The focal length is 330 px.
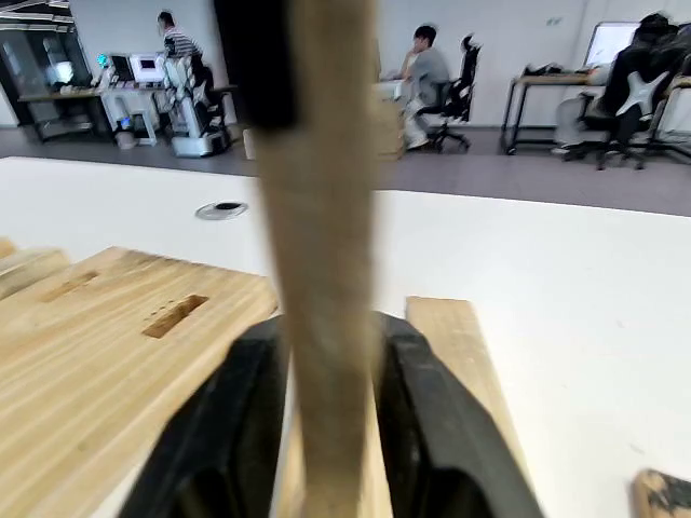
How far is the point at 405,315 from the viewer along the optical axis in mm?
209

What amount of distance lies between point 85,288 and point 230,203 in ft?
0.644

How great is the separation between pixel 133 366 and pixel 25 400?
0.152ft

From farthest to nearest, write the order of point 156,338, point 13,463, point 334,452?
point 156,338 > point 13,463 > point 334,452

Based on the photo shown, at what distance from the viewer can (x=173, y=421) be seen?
6.1 cm

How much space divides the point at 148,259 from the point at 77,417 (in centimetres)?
13.6

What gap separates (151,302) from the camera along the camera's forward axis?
0.207 metres

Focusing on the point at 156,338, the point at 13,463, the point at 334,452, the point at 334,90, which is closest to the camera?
the point at 334,90

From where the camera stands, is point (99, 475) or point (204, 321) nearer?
point (99, 475)

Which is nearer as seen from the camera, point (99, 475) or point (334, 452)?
point (334, 452)

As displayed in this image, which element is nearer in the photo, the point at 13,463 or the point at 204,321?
the point at 13,463

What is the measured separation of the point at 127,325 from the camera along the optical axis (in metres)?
0.190

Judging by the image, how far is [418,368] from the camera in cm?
6.8

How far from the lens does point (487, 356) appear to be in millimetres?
168

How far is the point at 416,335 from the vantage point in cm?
7.9

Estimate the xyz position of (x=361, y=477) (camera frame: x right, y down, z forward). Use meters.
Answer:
(0.005, 0.053, 0.089)

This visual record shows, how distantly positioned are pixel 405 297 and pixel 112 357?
6.82 inches

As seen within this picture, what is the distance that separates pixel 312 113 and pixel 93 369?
0.177m

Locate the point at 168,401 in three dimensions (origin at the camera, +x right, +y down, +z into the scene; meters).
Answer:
(-0.078, 0.053, 0.149)

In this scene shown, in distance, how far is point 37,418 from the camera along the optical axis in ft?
0.464

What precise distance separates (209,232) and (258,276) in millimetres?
137

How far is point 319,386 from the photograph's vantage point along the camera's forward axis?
0.075 m

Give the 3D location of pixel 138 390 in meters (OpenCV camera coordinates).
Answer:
(-0.095, 0.049, 0.153)
